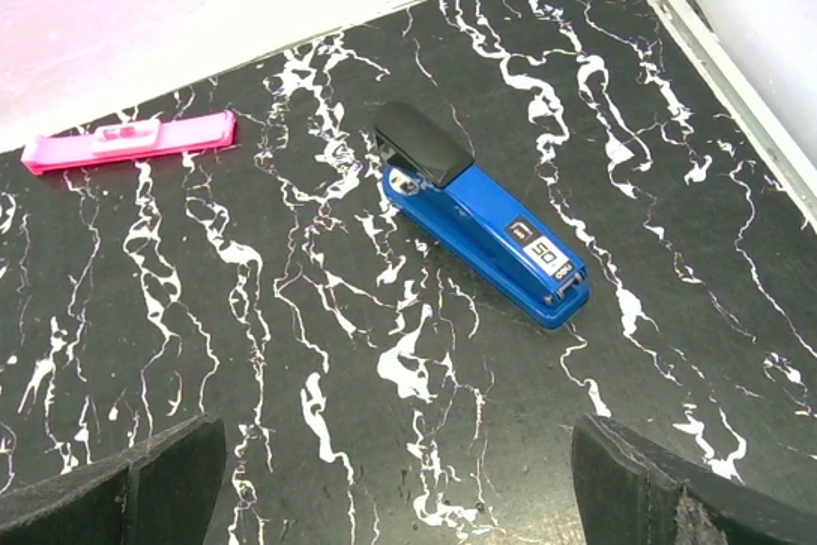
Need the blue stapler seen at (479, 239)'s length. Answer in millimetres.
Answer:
From one end to the other, the blue stapler seen at (479, 239) is roughly 149 millimetres.
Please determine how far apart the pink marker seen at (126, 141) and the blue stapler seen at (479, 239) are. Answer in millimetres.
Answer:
A string stretched from the pink marker seen at (126, 141) to the blue stapler seen at (479, 239) would measure 279 millimetres.
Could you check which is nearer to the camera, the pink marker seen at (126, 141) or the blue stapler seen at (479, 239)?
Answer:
Between the pink marker seen at (126, 141) and the blue stapler seen at (479, 239), the one that comes first in depth is the blue stapler.
